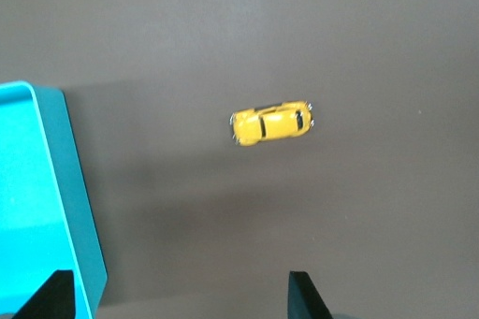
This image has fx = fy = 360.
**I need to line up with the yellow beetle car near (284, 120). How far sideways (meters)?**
Right by 0.112 meters.

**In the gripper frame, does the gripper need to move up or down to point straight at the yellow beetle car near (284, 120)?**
Up.

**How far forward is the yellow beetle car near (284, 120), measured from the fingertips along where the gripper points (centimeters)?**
31.4 centimeters.

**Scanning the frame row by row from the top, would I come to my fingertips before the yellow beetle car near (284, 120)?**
No.

